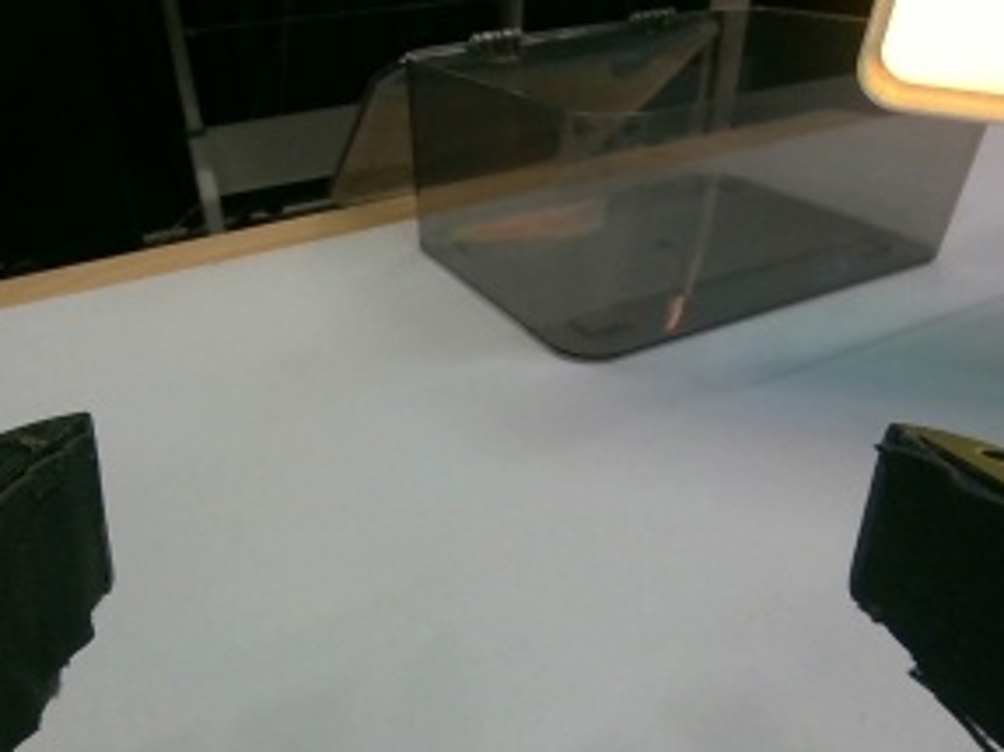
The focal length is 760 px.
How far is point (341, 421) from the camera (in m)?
0.285
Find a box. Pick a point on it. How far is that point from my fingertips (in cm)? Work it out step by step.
Where the fingertips would meet: pixel (478, 464), depth: about 11.2 cm
Box: pixel (673, 183), depth: about 27.5 cm
Forward = object depth - fingertip depth = 27.5 - 11.2 = 16.3 cm
Right of the fingertips: about 8.7 cm
Down from the fingertips: about -9.2 cm
Straight-line distance = sqrt(forward^2 + right^2 + down^2) = sqrt(16.3^2 + 8.7^2 + (-9.2)^2) = 20.6 cm
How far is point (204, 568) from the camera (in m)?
0.225
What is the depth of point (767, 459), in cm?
25.3
